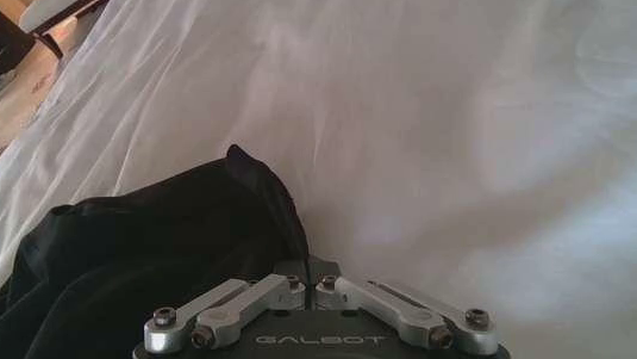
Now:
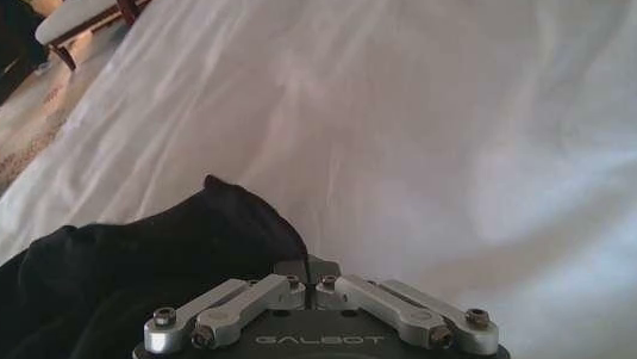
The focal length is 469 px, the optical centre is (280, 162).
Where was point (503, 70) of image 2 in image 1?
[503, 2]
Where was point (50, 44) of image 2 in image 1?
[34, 32]
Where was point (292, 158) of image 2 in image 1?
[274, 117]
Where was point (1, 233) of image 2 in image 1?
out of view
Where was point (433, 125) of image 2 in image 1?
[428, 68]
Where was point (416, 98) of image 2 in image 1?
[407, 41]
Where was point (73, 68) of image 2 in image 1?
[60, 56]
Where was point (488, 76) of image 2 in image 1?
[487, 10]
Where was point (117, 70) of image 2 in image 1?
[93, 46]
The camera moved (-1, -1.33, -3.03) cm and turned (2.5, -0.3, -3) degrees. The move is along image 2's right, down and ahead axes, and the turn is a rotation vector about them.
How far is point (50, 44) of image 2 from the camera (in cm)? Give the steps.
Match in image 1: (34, 32)
Lens distortion: small
Corrected for the turn = (34, 32) rotated by (-2.5, 0.3, 3) degrees = (46, 42)
Shift in x = 46 - 50 = -4 px, too small to triangulate
Depth by eye: about 342.7 cm
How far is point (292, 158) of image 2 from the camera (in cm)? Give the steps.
Match in image 1: (274, 117)
Lens distortion: small
Corrected for the turn = (274, 117) rotated by (-2.5, 0.3, 3) degrees = (278, 137)
Shift in y = 137 - 158 = -21 px
Pixels from centre = 137 - 162 = -25 px
Depth = (focal length * move down - pixels from centre * move ahead) / shift = (469 * (-1.33) - (-25) * (-3.03)) / (-21) = (-623.77 - 75.75) / (-21) = -699.52 / (-21) = 33.3 cm
